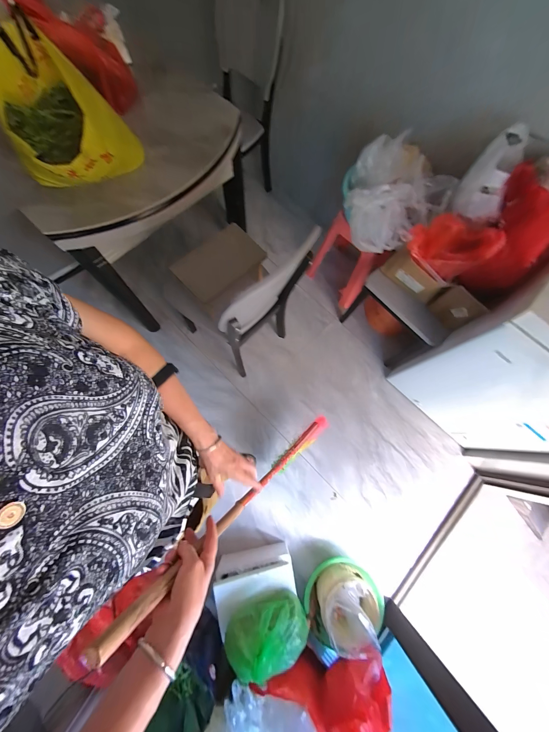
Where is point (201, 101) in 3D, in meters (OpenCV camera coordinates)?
(-0.293, -1.064, 1.013)

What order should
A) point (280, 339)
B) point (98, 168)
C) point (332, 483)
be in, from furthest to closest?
1. point (280, 339)
2. point (332, 483)
3. point (98, 168)

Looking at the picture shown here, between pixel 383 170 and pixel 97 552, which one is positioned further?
pixel 383 170

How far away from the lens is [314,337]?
1.549 m

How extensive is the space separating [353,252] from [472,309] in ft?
2.724

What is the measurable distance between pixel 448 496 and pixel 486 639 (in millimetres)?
816

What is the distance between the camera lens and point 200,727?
2.724 feet

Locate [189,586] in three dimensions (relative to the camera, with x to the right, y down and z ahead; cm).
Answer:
(-11.0, 28.4, 32.3)

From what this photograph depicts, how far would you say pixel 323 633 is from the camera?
1.052m

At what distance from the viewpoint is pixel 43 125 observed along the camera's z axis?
25.86 inches

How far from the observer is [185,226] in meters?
1.694

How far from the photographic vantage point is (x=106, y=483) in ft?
0.736

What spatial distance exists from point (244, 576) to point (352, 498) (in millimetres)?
615

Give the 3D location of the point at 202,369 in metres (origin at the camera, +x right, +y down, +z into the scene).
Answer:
(-0.413, 0.018, 1.434)

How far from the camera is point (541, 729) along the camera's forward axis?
1173 mm

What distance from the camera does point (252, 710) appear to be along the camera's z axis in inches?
33.20

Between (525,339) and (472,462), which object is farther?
(472,462)

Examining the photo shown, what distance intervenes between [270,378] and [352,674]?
1.198m

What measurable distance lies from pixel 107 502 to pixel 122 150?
101.3cm

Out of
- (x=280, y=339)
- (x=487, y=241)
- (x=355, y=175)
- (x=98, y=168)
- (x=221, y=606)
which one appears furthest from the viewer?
(x=280, y=339)

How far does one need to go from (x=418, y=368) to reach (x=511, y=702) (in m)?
1.732

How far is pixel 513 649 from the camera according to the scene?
1295mm

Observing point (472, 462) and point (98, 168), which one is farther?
point (472, 462)
